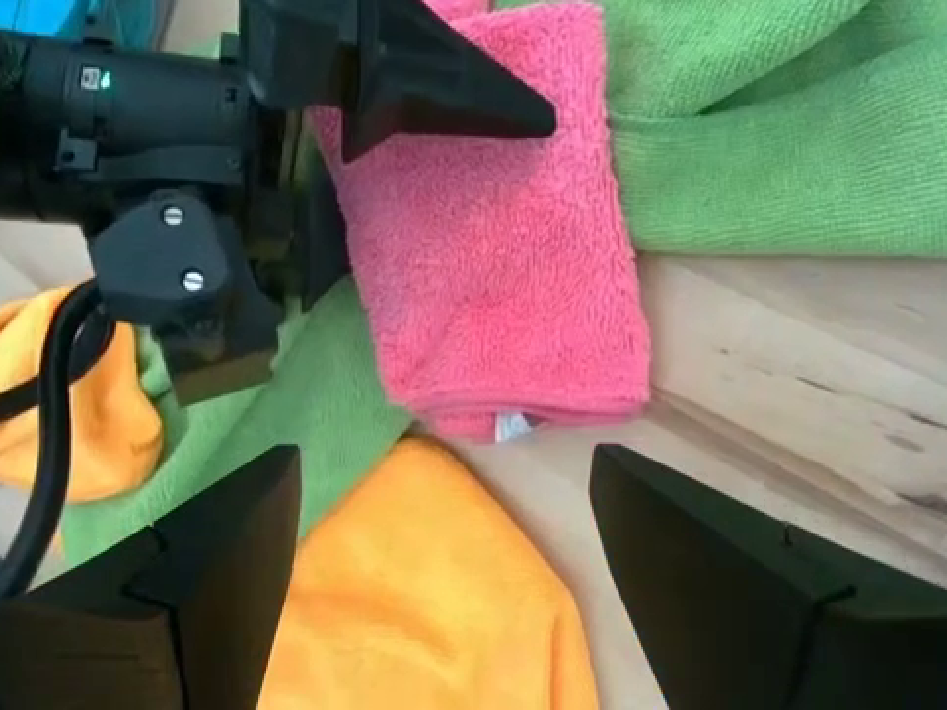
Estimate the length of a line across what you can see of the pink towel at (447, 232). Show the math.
Real size ≈ 10.1 cm
Endpoints: (350, 247), (618, 207)
Apparent size = √((618 − 350)² + (247 − 207)²) = 271 px
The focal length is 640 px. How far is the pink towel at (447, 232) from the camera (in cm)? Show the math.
Distance from the camera = focal length × real size ÷ apparent size = 640 × 10.1 ÷ 271 = 23.9 cm
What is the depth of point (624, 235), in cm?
22.9
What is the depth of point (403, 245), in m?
0.24
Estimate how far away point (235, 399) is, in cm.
31.0
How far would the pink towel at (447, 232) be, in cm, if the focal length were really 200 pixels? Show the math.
Distance from the camera = focal length × real size ÷ apparent size = 200 × 10.1 ÷ 271 = 7.5 cm
